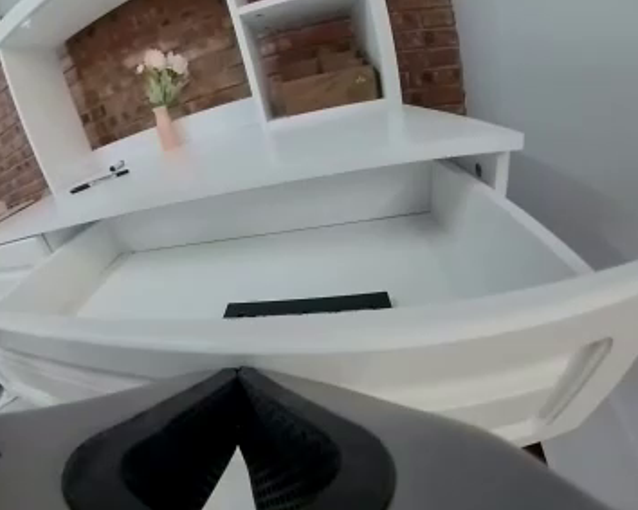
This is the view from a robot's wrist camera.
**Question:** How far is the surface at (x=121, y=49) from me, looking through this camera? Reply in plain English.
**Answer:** In this image, the depth of the surface at (x=121, y=49) is roughly 61 cm.

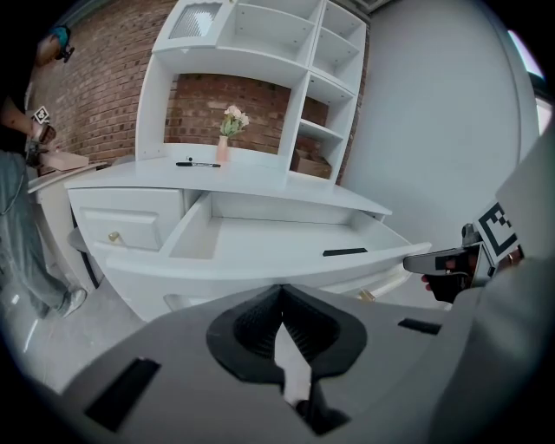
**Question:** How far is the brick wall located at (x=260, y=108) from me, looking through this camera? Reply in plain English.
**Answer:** In this image, the depth of the brick wall located at (x=260, y=108) is roughly 66 cm.

